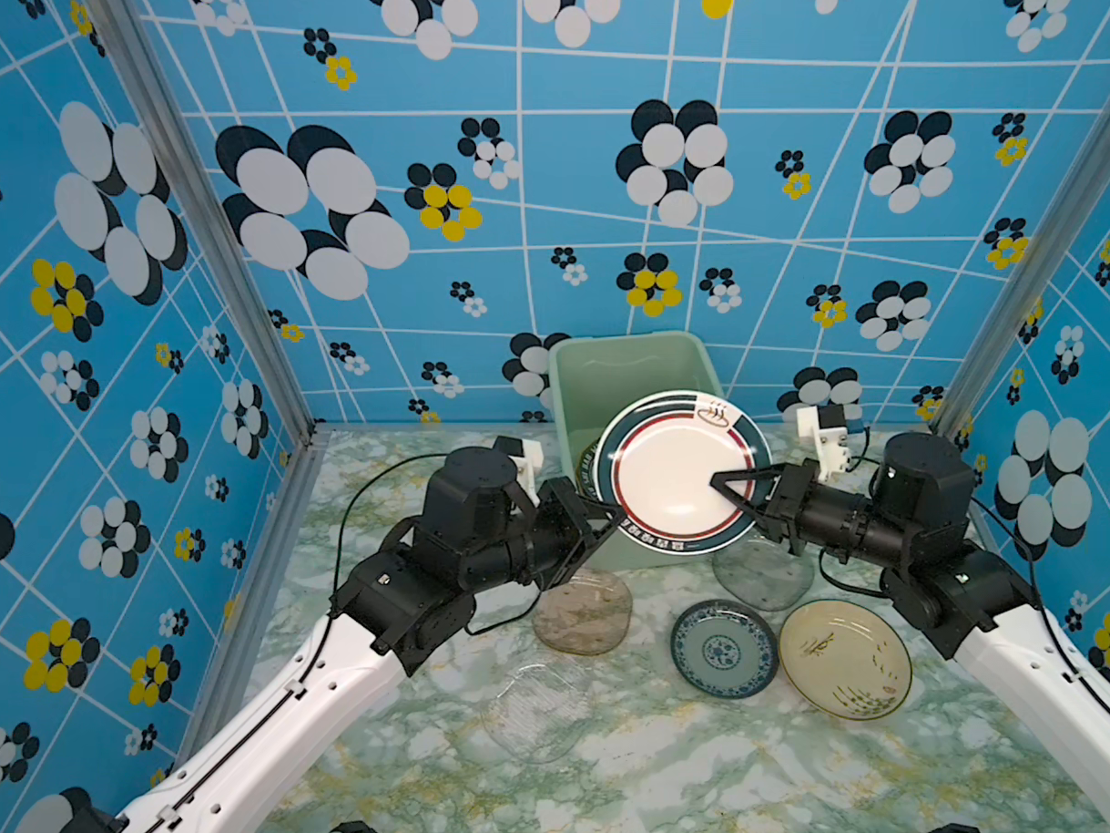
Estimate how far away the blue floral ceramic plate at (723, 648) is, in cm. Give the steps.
Physical span ≈ 14.3 cm
Edges: (686, 611), (760, 685)
Apparent span = √((760 − 686)² + (685 − 611)²) = 105 px
Focal length ≈ 670 px
Distance from the camera = focal length × physical span / apparent span = 670 × 14.3 / 105 = 91.2 cm
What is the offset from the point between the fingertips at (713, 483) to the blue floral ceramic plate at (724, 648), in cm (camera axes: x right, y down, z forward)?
6.6, 23.3, 25.9
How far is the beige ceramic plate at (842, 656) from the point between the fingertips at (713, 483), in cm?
41.5
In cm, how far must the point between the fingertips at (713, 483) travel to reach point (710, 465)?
2.1
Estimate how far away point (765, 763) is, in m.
0.854
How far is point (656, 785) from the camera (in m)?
0.845
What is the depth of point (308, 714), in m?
0.440
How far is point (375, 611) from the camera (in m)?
0.485
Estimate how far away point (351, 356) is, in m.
1.156
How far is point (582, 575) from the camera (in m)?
1.028
